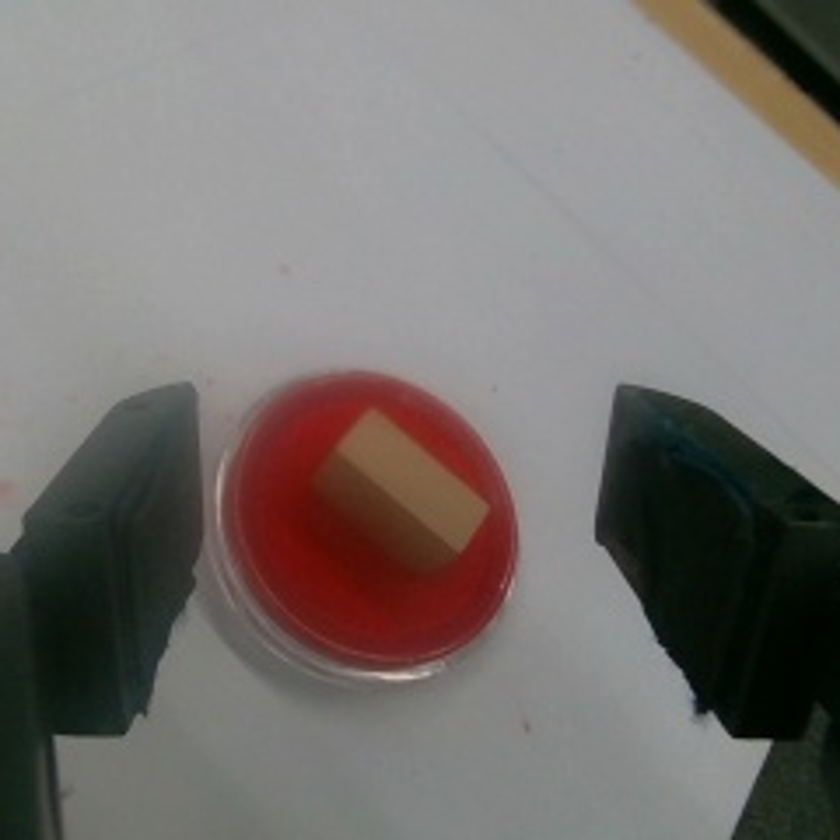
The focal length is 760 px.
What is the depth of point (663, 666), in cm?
21.4
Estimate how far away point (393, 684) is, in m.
0.18
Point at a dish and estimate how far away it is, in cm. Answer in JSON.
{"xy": [302, 596], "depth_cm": 17.1}
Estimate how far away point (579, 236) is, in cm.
28.2
